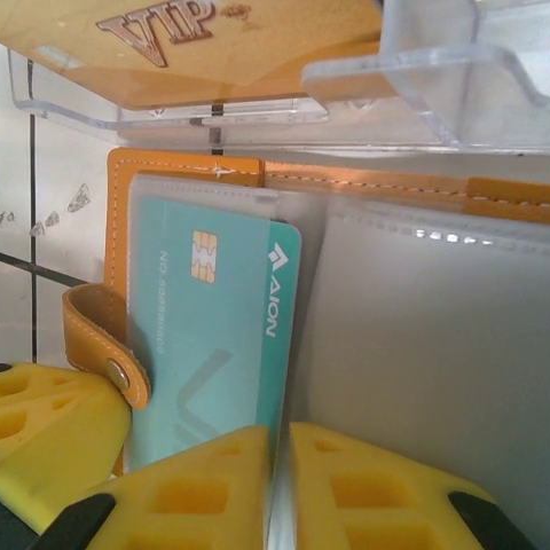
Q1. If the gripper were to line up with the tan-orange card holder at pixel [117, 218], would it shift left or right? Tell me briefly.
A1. Left, as far as I can tell.

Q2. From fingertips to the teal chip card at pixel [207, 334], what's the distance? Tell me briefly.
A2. Estimated at 0.03 metres.

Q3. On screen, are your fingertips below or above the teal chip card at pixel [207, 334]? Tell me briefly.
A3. The fingertips appear below the teal chip card at pixel [207, 334] in the picture.

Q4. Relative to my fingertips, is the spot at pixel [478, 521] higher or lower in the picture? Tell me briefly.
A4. The spot at pixel [478, 521] is lower in the picture.

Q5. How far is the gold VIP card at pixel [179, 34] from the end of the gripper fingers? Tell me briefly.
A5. About 0.08 metres straight-line.

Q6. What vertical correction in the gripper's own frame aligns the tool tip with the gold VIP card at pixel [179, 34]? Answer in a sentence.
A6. Move 0.08 metres up.

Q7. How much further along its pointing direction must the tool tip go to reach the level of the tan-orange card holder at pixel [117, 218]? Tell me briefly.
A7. 0.06 metres from the fingertips.

